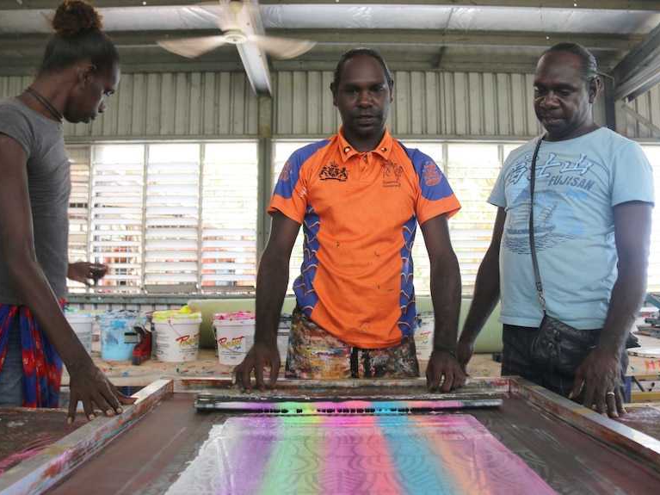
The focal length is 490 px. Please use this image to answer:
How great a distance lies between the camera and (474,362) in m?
2.85

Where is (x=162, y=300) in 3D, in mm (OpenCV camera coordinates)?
(-1800, 562, 5284)

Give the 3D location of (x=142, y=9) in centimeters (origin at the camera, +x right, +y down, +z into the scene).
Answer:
(-179, -227, 470)

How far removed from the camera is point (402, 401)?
109cm

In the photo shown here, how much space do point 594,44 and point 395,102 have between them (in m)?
2.24

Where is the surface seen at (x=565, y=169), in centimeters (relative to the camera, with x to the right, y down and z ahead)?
(70, -23, 149)

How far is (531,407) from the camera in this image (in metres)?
1.15

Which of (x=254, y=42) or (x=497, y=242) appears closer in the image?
(x=497, y=242)

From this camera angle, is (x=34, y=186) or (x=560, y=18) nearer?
(x=34, y=186)

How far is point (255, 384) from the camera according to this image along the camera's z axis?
1281mm

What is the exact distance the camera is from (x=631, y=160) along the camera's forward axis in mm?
1371

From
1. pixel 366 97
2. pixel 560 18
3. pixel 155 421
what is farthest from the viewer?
pixel 560 18

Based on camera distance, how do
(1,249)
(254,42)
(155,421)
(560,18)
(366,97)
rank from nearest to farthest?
1. (155,421)
2. (1,249)
3. (366,97)
4. (254,42)
5. (560,18)

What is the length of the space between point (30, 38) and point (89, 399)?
5824 mm

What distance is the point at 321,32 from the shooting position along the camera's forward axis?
525 cm

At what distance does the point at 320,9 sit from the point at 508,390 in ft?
14.5

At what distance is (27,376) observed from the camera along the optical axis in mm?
1285

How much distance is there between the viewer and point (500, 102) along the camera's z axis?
5.77 meters

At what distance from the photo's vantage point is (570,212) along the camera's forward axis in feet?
4.73

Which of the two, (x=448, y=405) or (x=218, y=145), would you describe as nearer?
(x=448, y=405)

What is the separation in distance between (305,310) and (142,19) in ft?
15.3

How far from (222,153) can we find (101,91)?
4.35m

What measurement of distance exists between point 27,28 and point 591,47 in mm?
6131
